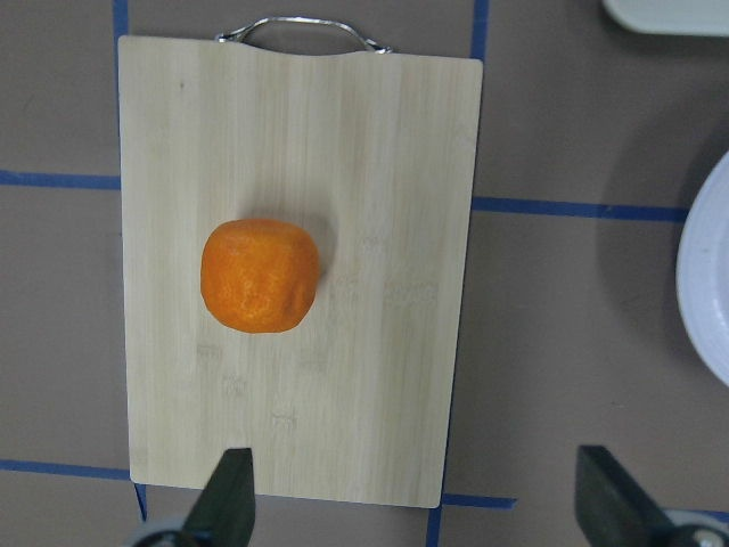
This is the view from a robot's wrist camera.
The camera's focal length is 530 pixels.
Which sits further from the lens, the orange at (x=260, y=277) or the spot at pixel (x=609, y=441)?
spot at pixel (x=609, y=441)
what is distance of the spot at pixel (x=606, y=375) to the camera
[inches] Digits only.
15.7
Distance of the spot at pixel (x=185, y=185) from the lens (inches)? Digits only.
14.6
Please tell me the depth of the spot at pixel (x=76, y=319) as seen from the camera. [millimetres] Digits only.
402
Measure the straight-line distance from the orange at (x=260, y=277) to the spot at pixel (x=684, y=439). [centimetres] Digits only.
34.7
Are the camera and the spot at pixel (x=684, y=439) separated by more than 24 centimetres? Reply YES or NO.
YES
